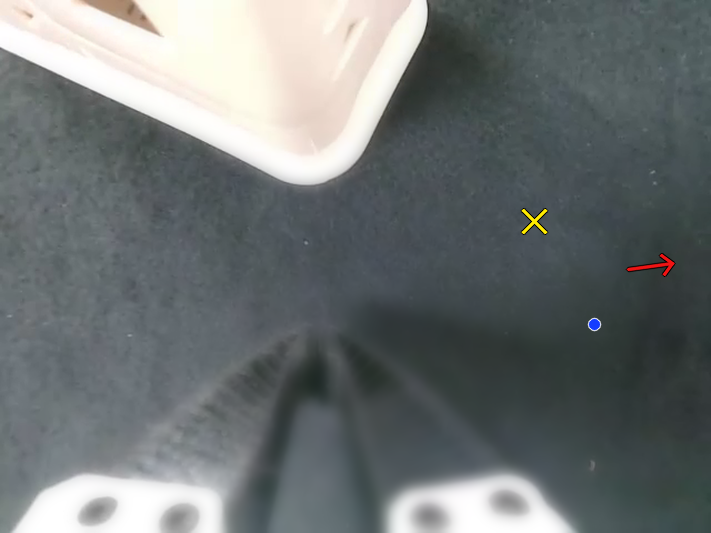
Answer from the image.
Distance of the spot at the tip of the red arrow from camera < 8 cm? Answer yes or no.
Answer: no
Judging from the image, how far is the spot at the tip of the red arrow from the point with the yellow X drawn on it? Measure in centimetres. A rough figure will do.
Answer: 4 cm
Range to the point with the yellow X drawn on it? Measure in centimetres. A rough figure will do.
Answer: 15 cm
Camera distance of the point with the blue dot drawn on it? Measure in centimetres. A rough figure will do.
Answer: 15 cm
